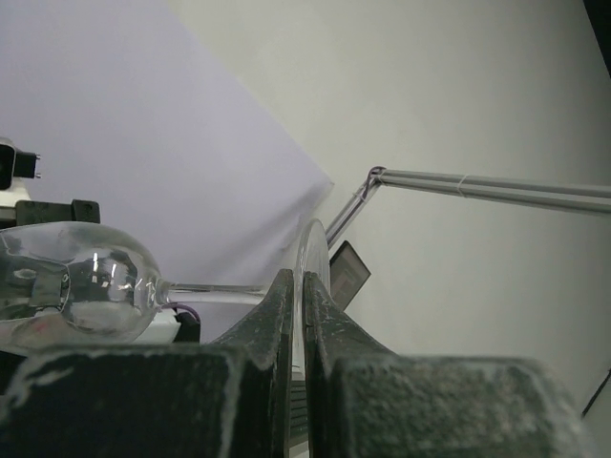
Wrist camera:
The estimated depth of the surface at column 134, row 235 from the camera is 82 cm.
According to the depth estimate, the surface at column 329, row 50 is 98 cm from the camera.
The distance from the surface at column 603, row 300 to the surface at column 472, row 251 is 120 cm.
